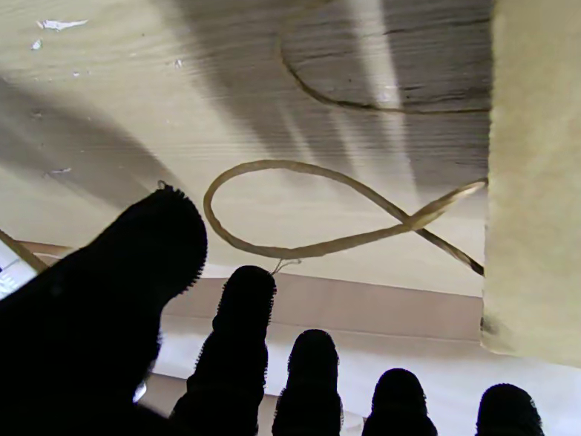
Is the distance from the camera to the spot at pixel x=326, y=15 greater than the distance to the spot at pixel x=50, y=92? Answer yes or no.
No.
Say the depth of the spot at pixel x=36, y=94. Write numbers in words.
Twenty-nine centimetres.
Roughly how far is the spot at pixel x=370, y=33 from the spot at pixel x=326, y=15 in the actual scene? Write numbers in words.
Two centimetres.
How far away from the viewer does the spot at pixel x=36, y=75 sit? Write numbers in words.
Twenty-seven centimetres.
